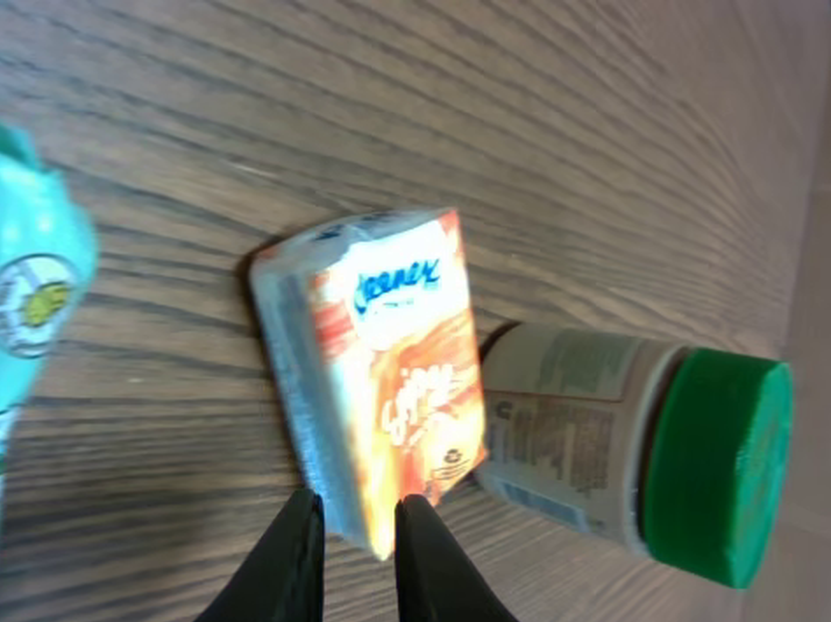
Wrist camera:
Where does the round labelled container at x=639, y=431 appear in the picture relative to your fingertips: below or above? In the picture, the round labelled container at x=639, y=431 is above the fingertips.
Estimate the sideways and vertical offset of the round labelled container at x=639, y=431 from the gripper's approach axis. It's 7.4 centimeters right and 2.3 centimeters down.
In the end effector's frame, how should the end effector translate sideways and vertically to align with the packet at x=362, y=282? Shift 0.1 centimeters left and 2.8 centimeters up.
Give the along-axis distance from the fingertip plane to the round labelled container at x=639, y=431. Roughly 5.6 centimeters ahead of the tips.
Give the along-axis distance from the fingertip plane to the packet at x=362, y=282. Roughly 3.8 centimeters ahead of the tips.
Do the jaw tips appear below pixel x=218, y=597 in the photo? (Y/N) N.
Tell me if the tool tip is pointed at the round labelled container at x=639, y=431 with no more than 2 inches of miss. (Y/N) N.
